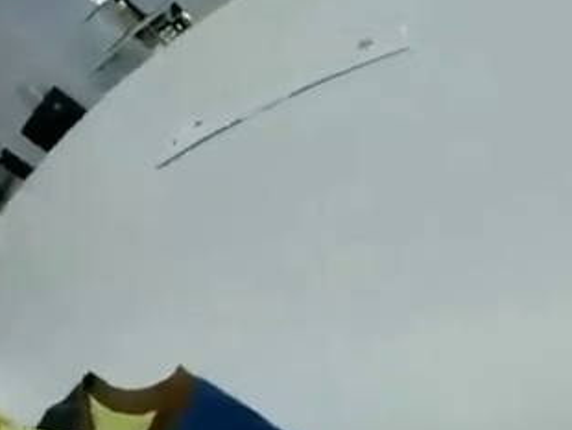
How far is point (157,194) from point (558,355) (m)? A rough figure will do. 0.37 m
Could you tell me how far apart point (554,135) and point (102,109) really are (m)? A rough figure will do. 0.99 m
Which lies at the greater depth: point (157,194) or point (102,109)? point (102,109)
Give the depth of point (558,355) relative to the camera. In m, please. A rough figure will do. 0.12 m
What's the depth to point (554,135) (m)? A rough figure will do. 0.18 m
How far does the camera sit from point (571,240) (m)? A rough figure will do. 0.14 m
How far from the camera would you say point (266,307) is (m)? A rough figure will do. 0.22 m
Say the depth of point (286,423). In m, please. A rough figure will do. 0.16 m
